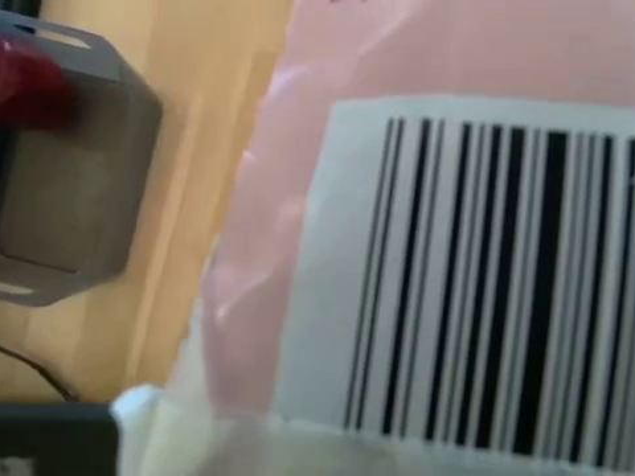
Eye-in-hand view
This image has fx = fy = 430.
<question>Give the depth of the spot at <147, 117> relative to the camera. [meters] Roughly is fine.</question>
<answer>Estimated at 0.38 meters.</answer>
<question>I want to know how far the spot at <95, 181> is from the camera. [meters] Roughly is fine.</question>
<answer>Maybe 0.40 meters.</answer>
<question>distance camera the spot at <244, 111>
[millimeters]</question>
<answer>That's 395 millimeters.</answer>
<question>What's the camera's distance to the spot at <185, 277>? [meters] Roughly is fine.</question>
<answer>The spot at <185, 277> sits about 0.40 meters away.</answer>
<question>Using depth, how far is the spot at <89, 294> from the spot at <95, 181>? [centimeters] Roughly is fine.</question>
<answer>It comes to 10 centimeters.</answer>
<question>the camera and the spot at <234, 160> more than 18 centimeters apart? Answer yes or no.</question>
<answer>Yes</answer>
